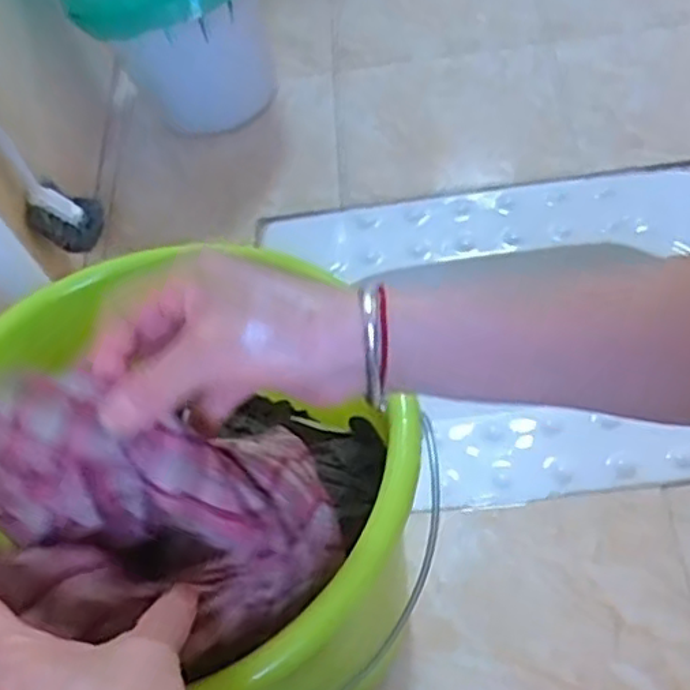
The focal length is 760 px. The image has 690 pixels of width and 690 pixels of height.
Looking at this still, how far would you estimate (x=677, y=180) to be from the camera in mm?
930

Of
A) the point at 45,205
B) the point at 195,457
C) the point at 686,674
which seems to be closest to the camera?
the point at 195,457

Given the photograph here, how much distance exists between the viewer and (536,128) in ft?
3.17

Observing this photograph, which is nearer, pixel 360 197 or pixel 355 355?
pixel 355 355

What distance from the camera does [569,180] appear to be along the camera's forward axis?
949mm

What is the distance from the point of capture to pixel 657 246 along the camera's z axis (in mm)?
879

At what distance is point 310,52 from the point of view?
117.4 centimetres

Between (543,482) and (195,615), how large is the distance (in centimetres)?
44.8

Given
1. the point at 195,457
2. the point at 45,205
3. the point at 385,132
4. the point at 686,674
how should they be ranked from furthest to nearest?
1. the point at 385,132
2. the point at 45,205
3. the point at 686,674
4. the point at 195,457

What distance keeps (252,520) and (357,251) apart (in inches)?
24.62

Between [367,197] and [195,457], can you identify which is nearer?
[195,457]

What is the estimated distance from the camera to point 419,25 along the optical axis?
1.10 metres

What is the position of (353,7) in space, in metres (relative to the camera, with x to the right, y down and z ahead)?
(0.020, -0.504, 1.225)

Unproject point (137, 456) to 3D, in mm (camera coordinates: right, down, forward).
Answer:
(-93, 51, 354)

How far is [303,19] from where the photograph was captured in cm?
116.7

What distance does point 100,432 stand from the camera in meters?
0.34

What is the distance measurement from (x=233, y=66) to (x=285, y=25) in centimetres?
14.3

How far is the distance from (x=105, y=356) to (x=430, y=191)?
0.69 m

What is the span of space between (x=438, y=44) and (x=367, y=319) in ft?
2.80

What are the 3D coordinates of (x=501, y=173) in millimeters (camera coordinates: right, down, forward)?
(196, -210, 958)

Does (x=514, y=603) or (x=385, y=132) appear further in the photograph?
(x=385, y=132)

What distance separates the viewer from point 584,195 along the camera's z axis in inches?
36.70

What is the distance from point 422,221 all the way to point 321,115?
25.6cm
